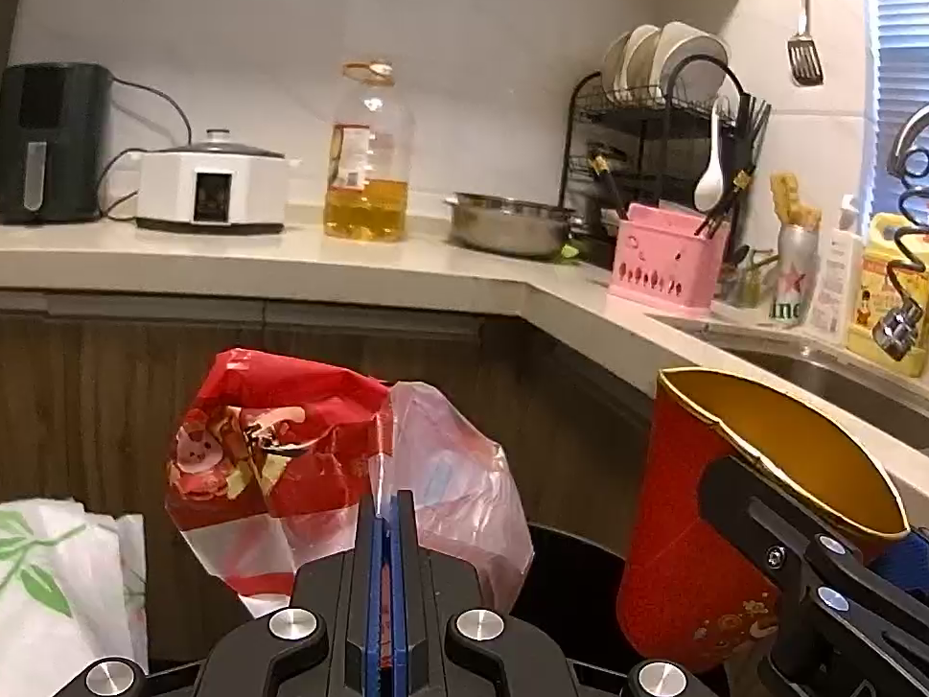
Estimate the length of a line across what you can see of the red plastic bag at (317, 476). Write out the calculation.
Actual size ≈ 9.3 cm
Opposite edges: (167, 470), (513, 484)
Size in the image = √((513 - 167)² + (484 - 470)²) = 346 px
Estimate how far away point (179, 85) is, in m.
1.08
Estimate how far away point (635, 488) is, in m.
0.54
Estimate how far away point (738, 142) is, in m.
0.94
